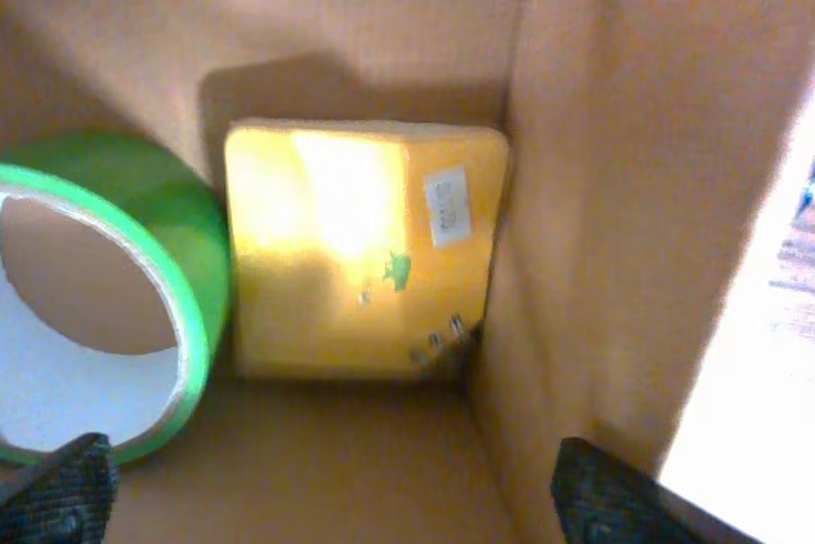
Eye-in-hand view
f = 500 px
[request] Which way should I jog the tool to line it up with the green tape roll at [14, 386], left or right?
[reply] left
[request] Forward gap along the approach axis between gripper tips and the green tape roll at [14, 386], in inches?
[reply] 2.2 inches
